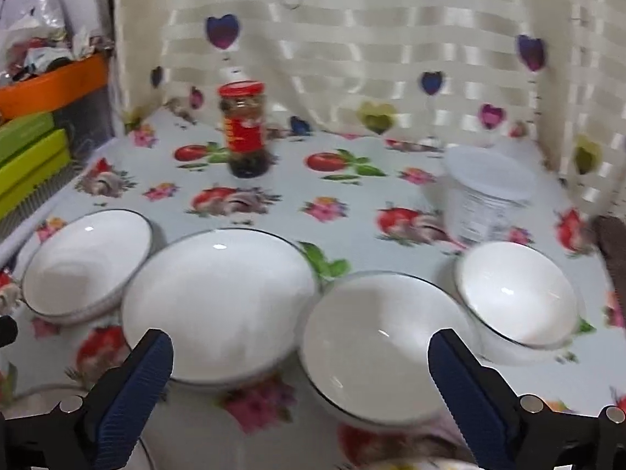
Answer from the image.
Should a centred tool travel away from or towards the left side of the frame to grab the orange tray at (56, 89)? Answer: Towards.
Where, right or left, would the orange tray at (56, 89) be in a left-right mirrored copy of the picture? Answer: Right.
